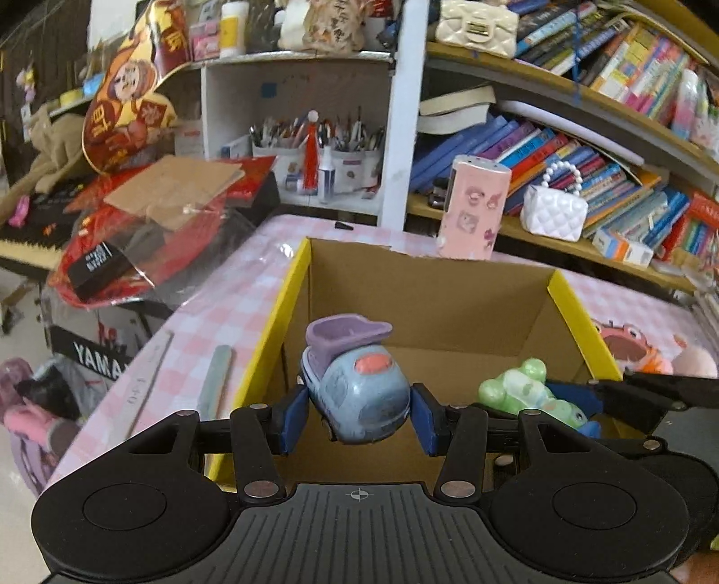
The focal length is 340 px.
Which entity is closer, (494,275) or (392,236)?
(494,275)

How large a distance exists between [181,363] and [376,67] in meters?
0.730

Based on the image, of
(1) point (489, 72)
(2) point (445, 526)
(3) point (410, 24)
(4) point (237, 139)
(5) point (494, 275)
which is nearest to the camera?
(2) point (445, 526)

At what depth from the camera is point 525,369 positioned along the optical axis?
16.5 cm

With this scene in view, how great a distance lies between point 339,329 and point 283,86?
0.809m

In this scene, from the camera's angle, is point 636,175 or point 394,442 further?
point 636,175

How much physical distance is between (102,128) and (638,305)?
1105 millimetres

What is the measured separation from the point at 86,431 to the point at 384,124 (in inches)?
30.83

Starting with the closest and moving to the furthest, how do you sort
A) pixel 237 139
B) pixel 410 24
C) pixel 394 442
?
pixel 394 442, pixel 410 24, pixel 237 139

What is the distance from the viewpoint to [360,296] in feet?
0.998

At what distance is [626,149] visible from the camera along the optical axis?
424 mm

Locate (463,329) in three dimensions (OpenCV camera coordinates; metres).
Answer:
(0.102, 0.019, 0.327)

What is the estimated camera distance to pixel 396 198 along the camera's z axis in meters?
0.527

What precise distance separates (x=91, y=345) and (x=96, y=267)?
0.613 metres

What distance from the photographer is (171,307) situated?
0.356 m

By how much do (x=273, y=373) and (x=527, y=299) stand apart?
0.246 m

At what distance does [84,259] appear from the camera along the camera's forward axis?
35.0cm

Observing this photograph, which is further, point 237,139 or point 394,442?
point 237,139

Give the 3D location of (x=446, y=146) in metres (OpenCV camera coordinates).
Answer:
(0.152, -0.290, 0.535)

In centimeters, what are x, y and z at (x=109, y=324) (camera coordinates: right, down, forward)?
(-88.3, 5.0, 93.5)

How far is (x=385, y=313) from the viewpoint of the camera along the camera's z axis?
1.037 feet

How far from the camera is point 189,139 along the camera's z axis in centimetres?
61.4

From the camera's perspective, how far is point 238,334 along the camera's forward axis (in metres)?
0.335
